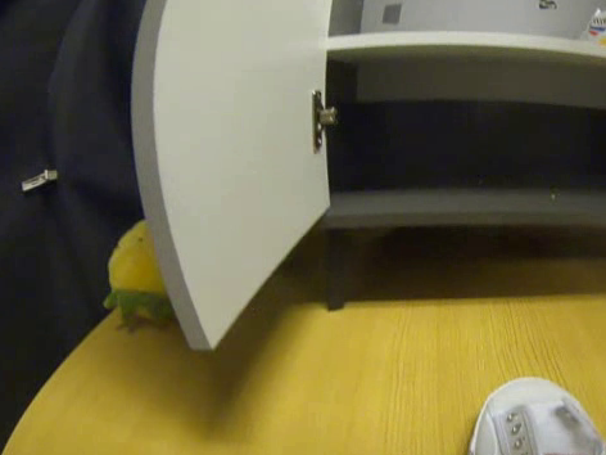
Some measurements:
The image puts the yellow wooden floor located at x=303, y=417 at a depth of 31.9 cm.
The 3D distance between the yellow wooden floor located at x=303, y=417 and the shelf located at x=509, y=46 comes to 42.1 cm.
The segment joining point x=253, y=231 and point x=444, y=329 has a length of 24.3 cm.
